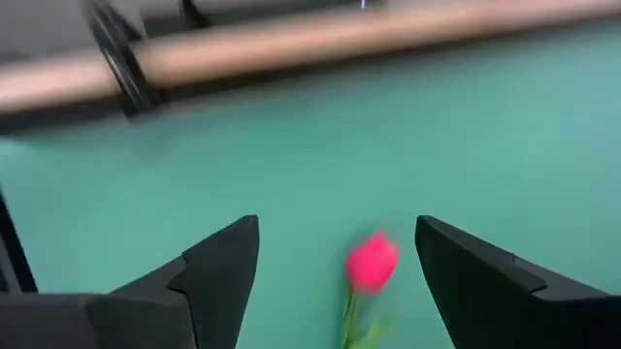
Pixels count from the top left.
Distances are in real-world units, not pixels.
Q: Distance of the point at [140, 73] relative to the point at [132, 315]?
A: Best guess: 21.9 centimetres.
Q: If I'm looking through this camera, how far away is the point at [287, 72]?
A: I'd say 23.9 centimetres.
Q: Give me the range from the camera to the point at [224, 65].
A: Roughly 23.1 centimetres.
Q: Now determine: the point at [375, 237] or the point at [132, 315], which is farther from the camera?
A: The farther one is the point at [375, 237].
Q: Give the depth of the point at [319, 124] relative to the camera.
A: About 25.9 centimetres from the camera.
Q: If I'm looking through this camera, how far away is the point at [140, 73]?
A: Looks like 21.7 centimetres.
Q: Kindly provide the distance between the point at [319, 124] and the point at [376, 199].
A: Close to 8.2 centimetres.
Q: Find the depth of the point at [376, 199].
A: The camera is 27.5 centimetres from the point at [376, 199].
